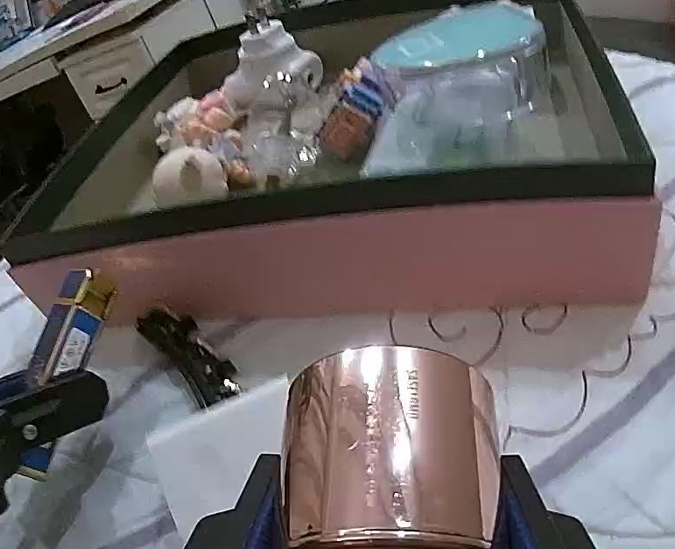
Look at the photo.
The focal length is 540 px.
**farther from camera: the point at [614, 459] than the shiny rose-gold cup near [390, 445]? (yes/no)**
Yes

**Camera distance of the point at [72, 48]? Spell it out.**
One thousand one hundred forty-eight millimetres

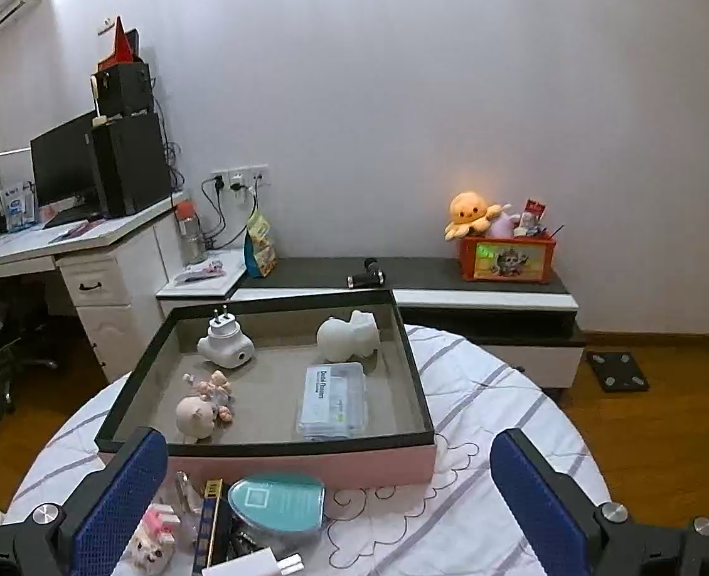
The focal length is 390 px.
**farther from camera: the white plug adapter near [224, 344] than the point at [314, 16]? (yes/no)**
No

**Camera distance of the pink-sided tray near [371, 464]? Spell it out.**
Two hundred sixty-six millimetres

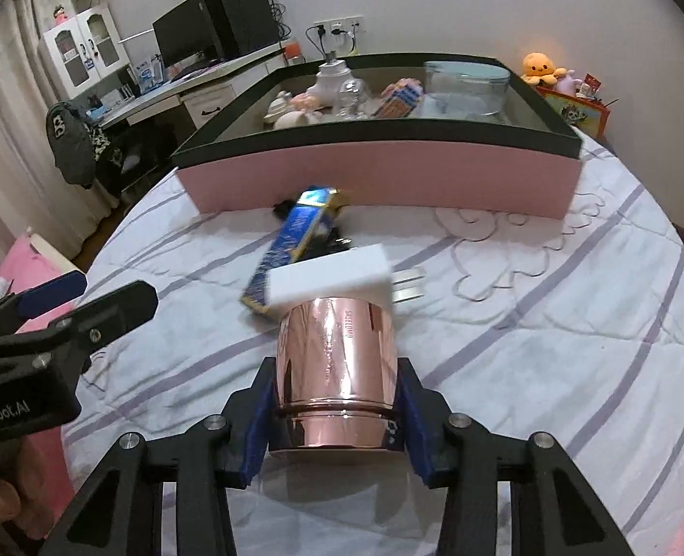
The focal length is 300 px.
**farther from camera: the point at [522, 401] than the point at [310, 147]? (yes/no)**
No

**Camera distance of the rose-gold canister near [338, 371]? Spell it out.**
Eighty-eight millimetres

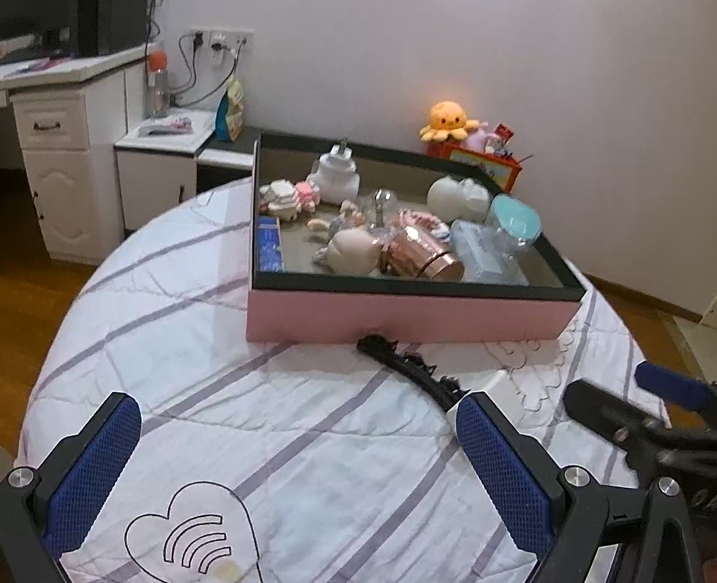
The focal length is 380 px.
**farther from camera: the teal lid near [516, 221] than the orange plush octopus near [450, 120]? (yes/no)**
No

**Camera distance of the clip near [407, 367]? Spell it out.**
Two hundred fifty-seven millimetres

